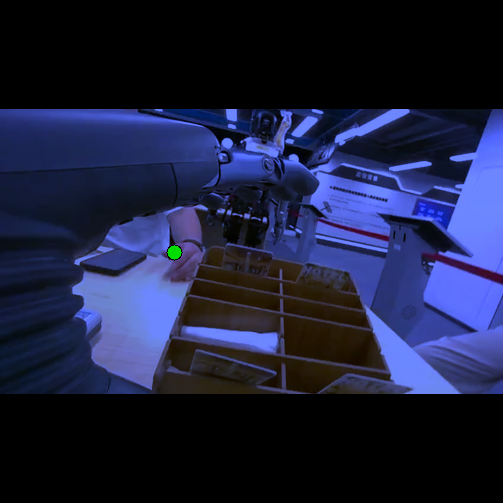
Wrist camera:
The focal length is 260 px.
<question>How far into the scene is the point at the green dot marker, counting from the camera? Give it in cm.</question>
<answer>51.3</answer>
